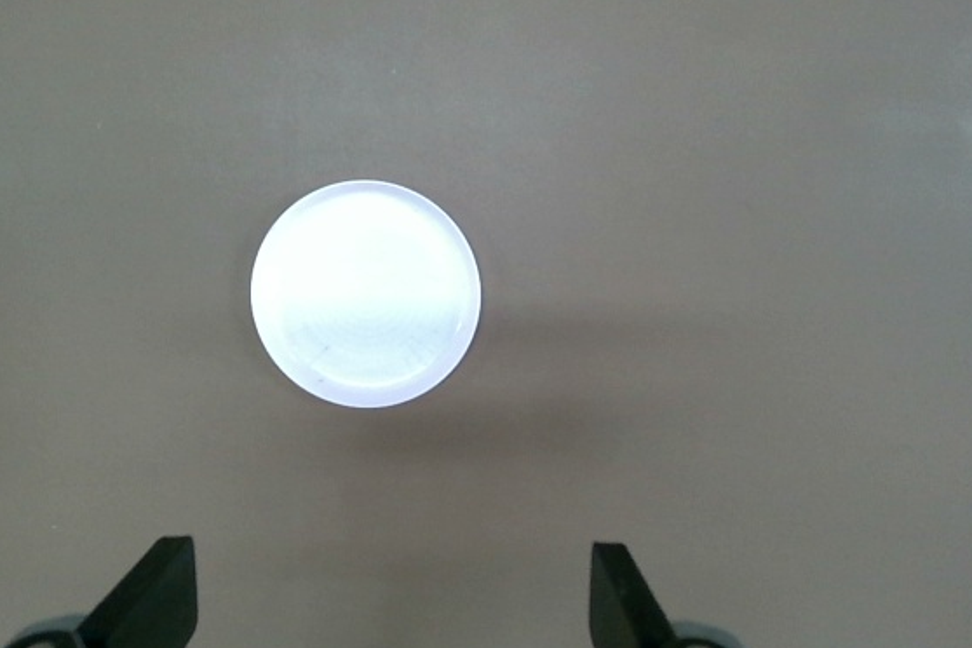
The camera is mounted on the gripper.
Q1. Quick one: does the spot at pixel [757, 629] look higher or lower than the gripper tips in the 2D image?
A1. In the 2D image, the spot at pixel [757, 629] appears lower than the gripper tips.

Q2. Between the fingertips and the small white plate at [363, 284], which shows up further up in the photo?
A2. The small white plate at [363, 284] is further up in the photo.

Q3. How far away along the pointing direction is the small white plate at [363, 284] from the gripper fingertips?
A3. Still 397 mm.

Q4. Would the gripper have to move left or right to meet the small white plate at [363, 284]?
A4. My answer: left.

